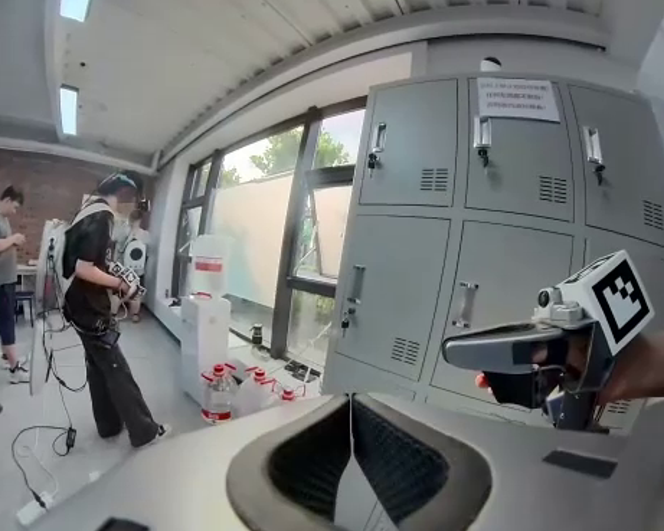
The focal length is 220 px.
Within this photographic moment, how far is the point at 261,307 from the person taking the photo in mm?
1969

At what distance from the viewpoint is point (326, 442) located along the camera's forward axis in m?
0.077

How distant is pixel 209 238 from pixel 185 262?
205.6 centimetres

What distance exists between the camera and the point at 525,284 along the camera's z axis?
0.377 m

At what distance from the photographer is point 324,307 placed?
5.315 ft

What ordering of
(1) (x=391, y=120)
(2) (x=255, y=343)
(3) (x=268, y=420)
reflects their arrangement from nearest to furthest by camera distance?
(3) (x=268, y=420), (1) (x=391, y=120), (2) (x=255, y=343)

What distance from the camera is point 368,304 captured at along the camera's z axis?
583 millimetres

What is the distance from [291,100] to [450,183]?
1898 mm

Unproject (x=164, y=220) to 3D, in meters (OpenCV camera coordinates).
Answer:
(-2.637, -0.762, 3.009)

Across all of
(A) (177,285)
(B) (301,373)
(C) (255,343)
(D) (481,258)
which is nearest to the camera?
(D) (481,258)

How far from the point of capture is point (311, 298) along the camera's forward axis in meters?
1.687

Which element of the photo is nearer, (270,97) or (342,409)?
(342,409)

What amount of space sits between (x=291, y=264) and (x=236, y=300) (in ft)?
2.997

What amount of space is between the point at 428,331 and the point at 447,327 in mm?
47

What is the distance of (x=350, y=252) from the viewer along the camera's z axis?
628mm

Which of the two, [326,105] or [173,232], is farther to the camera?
[173,232]

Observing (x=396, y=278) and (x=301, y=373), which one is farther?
(x=301, y=373)

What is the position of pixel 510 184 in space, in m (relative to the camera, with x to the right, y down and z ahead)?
(0.413, -0.202, 0.411)

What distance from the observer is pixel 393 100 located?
1.966 ft

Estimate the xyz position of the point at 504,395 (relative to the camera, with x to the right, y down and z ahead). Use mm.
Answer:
(182, 133, 164)

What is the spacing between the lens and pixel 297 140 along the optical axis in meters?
1.976

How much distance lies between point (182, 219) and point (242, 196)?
66.19 inches

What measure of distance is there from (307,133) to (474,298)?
1877 millimetres
